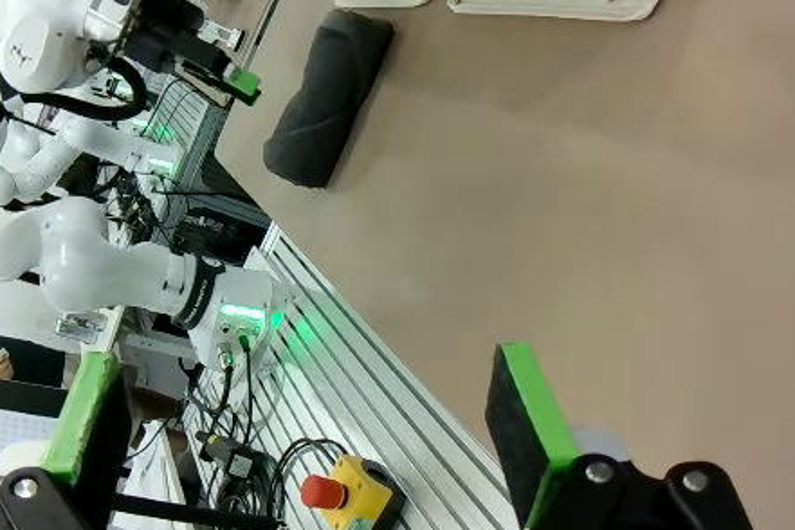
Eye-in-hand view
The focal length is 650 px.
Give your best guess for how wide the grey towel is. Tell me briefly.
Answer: The estimated width of the grey towel is 2.9 inches.
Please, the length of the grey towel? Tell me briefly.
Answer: At full length, the grey towel measures close to 8.1 inches.
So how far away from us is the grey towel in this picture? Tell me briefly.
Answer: The camera is separated from the grey towel by 28.7 inches.
